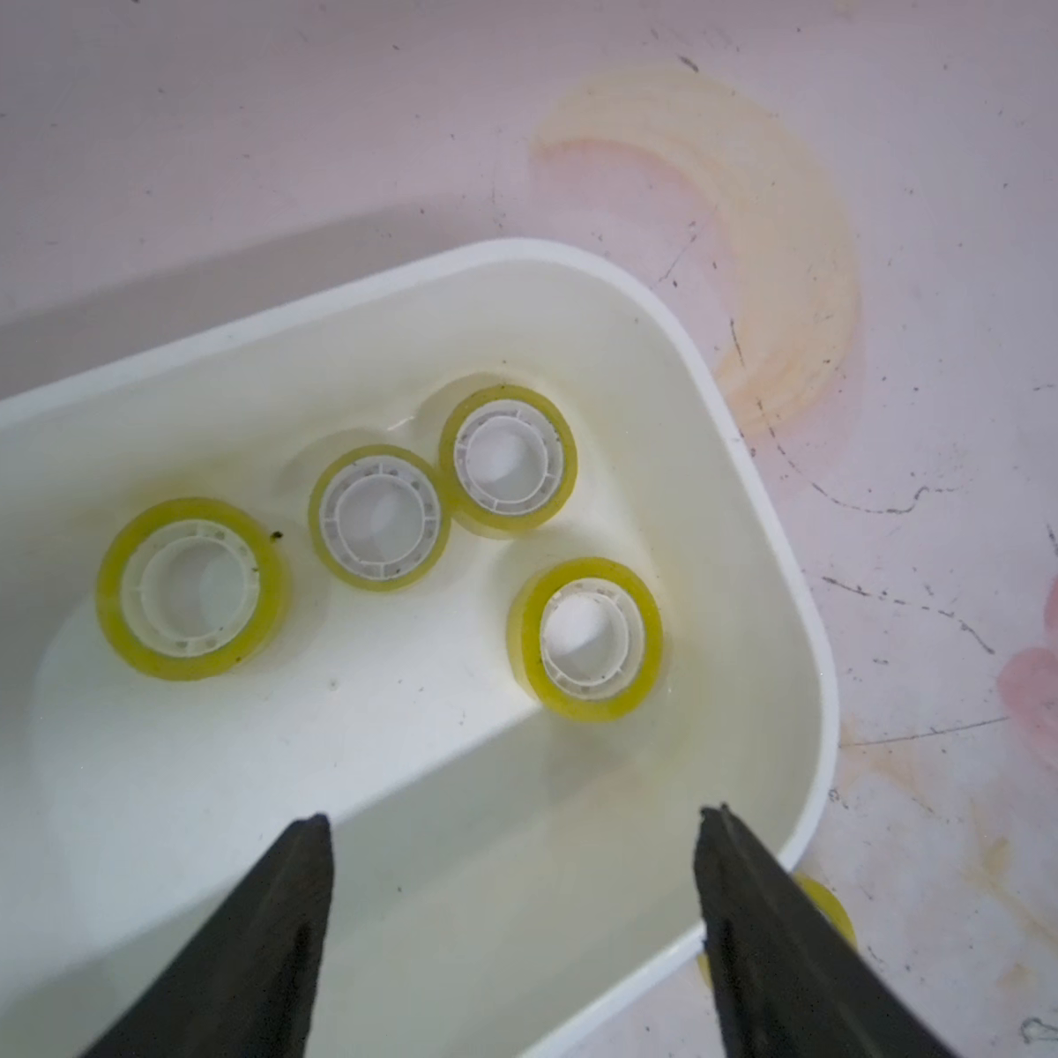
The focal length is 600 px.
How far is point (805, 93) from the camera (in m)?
0.258
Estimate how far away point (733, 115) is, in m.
0.248
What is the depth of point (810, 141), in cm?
25.4
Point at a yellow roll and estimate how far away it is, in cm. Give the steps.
Pixel: (191, 585)
Edge pixels: (142, 512), (235, 664)
Size in pixels = sqrt((235 - 142)^2 + (664 - 512)^2) = 178 px
True size ≈ 4.9 cm
Depth = focal length * true size / size in pixels = 600 * 4.9 / 178 = 16.5 cm
